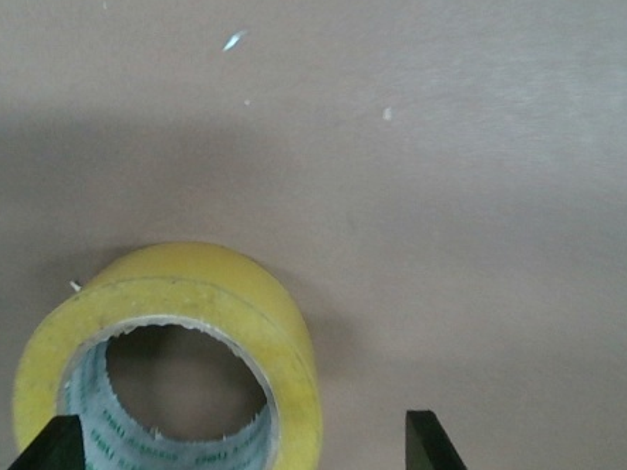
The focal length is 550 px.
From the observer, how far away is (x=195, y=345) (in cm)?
21.8

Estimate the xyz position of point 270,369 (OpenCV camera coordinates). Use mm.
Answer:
(-14, 42, 172)

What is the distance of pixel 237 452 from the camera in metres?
0.211

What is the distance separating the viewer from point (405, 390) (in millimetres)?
227

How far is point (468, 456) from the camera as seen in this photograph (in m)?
0.234

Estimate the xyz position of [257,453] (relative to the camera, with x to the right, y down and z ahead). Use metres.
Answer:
(-0.020, 0.079, 0.197)

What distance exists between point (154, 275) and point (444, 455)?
97 mm

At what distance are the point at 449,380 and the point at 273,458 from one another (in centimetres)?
8.3

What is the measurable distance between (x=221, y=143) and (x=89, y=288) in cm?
7.1

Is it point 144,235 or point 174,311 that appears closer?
point 174,311

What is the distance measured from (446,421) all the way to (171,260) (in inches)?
5.21

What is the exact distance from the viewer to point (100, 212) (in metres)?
0.206

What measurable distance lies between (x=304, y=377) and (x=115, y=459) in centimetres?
8.4

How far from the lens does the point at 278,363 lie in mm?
172

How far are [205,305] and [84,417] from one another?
72mm

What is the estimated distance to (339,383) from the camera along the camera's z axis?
8.87 inches

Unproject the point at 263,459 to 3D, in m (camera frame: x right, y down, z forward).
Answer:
(-0.017, 0.077, 0.189)

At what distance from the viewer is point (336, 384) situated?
0.226 metres

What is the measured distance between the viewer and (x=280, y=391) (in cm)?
17.4
